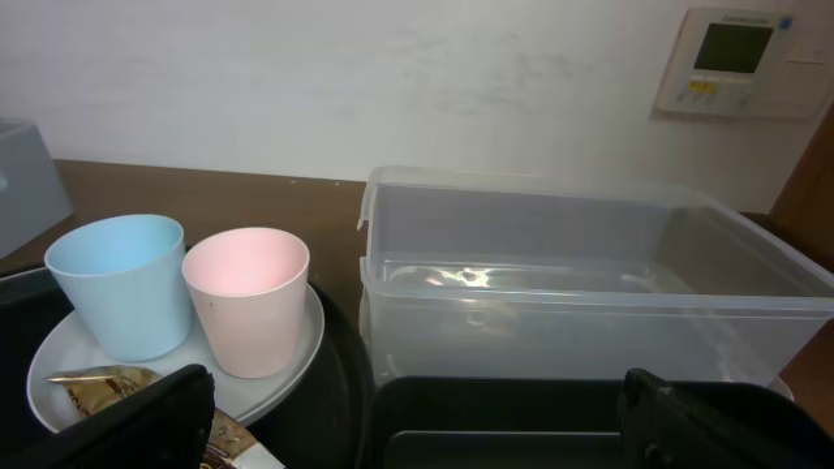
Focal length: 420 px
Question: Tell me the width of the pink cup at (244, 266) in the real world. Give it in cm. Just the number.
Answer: 6.5

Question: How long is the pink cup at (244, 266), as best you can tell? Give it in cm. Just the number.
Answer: 10.3

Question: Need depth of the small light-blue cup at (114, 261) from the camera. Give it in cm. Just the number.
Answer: 30.2

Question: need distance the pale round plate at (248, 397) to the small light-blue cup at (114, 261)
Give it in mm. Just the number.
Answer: 140

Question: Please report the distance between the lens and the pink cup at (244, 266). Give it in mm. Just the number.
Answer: 301

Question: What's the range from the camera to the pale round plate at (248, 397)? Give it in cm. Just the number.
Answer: 28.0

